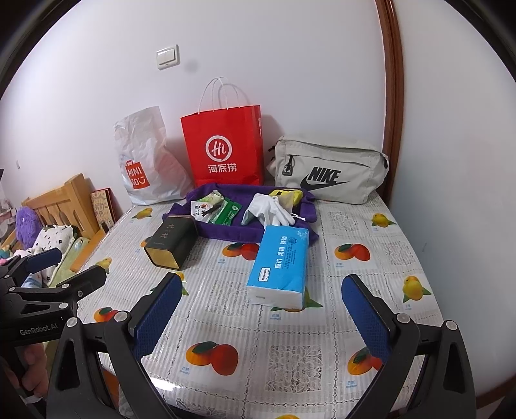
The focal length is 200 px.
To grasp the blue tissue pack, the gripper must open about 8.5 cm.
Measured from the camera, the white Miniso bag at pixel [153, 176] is 54.2 cm away.
